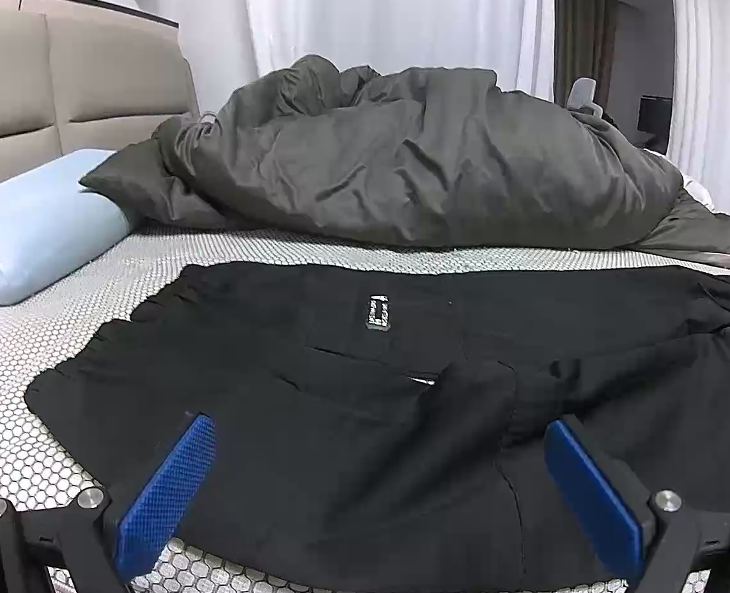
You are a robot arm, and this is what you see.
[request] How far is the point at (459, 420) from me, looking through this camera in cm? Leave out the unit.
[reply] 19.4
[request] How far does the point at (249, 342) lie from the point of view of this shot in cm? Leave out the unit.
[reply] 28.7
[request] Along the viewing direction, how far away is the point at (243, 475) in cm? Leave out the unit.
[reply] 16.7
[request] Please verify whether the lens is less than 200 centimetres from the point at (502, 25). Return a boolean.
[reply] True
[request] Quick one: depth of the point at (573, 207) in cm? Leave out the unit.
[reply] 55.8
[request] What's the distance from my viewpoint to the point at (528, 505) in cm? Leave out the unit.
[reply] 15.8
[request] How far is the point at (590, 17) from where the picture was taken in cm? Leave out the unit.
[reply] 266.8
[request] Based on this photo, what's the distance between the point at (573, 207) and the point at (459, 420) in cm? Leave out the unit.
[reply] 50.9
